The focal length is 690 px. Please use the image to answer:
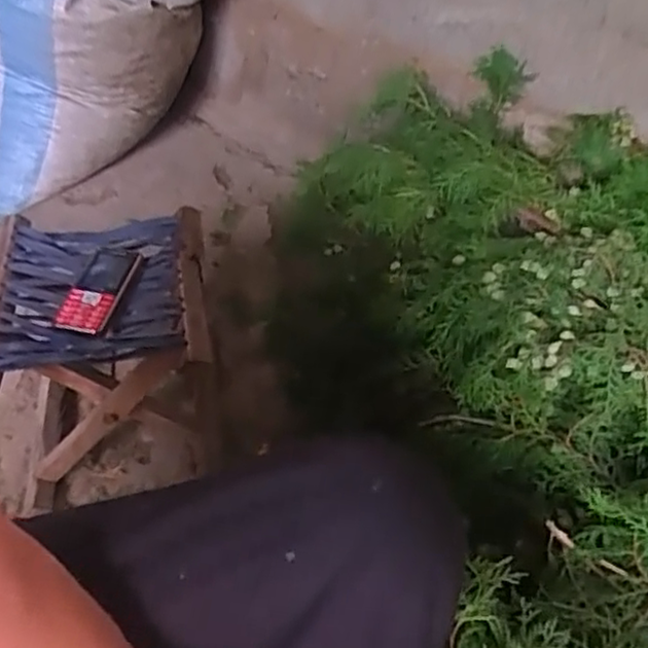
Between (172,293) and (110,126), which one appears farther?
(110,126)

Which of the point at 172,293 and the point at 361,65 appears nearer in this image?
the point at 172,293

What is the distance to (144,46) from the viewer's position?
1094 mm

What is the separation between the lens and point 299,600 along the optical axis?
30.7 cm

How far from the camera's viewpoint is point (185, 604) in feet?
1.003

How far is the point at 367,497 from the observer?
12.63 inches

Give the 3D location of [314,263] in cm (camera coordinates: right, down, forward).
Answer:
(-1.6, -10.0, 113.6)

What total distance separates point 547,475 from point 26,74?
96.0cm

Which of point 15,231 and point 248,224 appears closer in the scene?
point 15,231

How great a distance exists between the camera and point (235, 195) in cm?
123.1

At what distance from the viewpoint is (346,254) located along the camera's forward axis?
1.138m

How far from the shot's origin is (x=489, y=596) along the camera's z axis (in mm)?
494

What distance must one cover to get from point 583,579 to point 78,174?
1002 millimetres

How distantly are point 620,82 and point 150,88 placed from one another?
73.4cm

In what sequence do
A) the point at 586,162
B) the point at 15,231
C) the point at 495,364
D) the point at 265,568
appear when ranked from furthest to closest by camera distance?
the point at 586,162
the point at 15,231
the point at 495,364
the point at 265,568

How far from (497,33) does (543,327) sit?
22.49 inches

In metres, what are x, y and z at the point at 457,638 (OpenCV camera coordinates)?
(0.093, 0.219, 0.478)

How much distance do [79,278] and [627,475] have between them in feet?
1.983

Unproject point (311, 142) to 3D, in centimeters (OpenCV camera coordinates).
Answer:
(-2.3, -33.1, 125.2)

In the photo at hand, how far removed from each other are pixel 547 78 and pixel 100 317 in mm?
748

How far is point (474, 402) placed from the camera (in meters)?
0.743

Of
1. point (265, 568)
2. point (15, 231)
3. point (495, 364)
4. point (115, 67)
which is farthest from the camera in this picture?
point (115, 67)

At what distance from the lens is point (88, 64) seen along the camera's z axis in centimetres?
107.8
